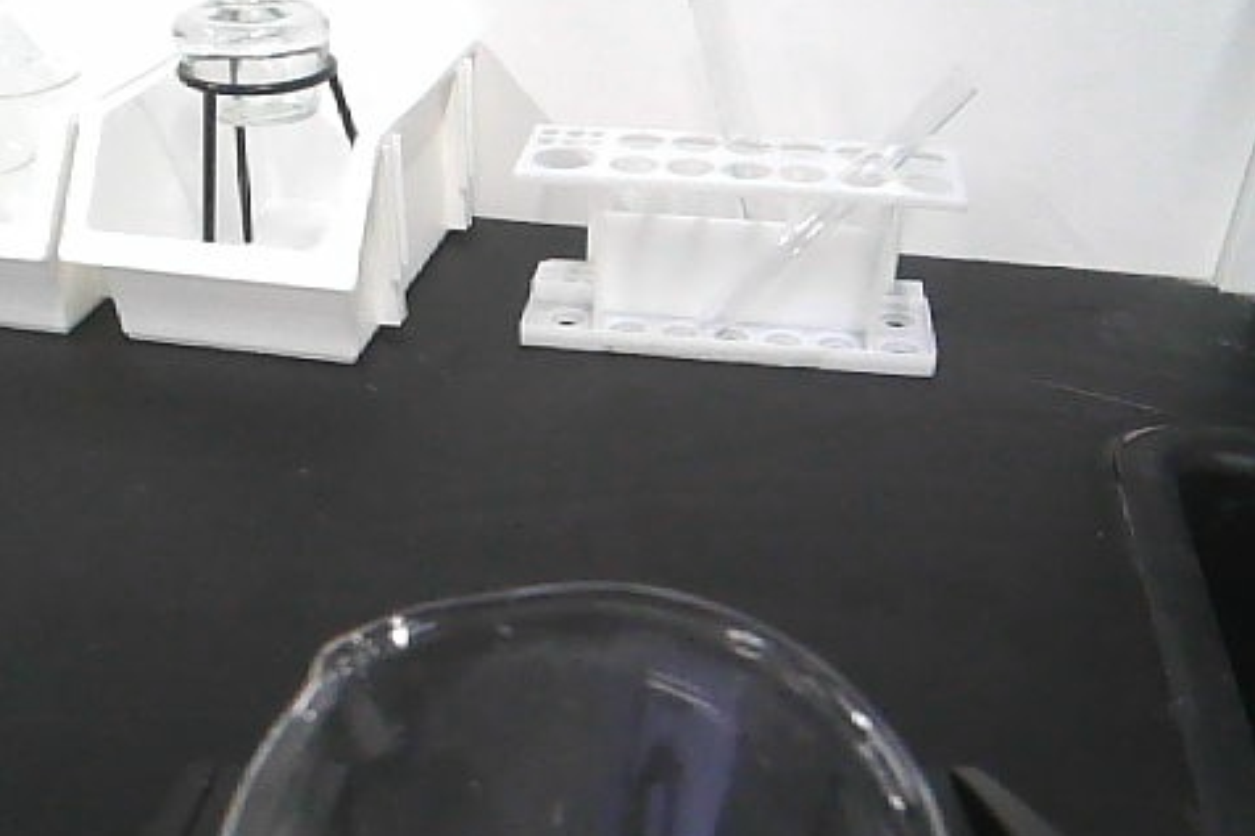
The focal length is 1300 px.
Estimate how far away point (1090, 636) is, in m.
0.50
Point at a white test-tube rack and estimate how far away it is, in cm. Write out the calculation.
Pixel: (660, 280)
Edges: (729, 361), (743, 140)
Size in pixels = sqrt((743 - 729)^2 + (361 - 140)^2) = 221 px
Real size: about 11.0 cm
Depth = focal length * real size / size in pixels = 1300 * 11.0 / 221 = 64.7 cm
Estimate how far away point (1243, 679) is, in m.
0.66
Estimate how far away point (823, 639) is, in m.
0.49
